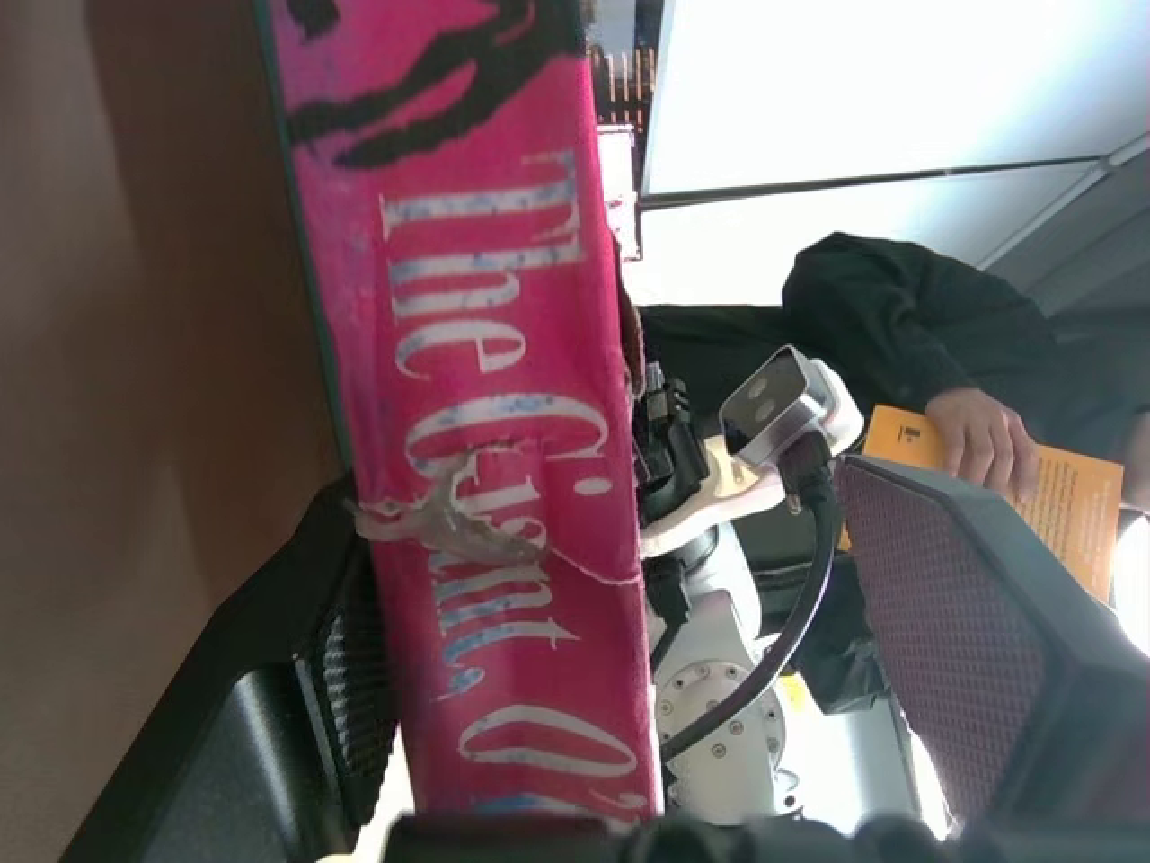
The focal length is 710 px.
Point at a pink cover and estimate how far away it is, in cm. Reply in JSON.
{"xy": [441, 117], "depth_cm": 6.0}
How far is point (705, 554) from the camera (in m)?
0.28
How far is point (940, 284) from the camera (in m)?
0.86
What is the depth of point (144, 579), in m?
0.09
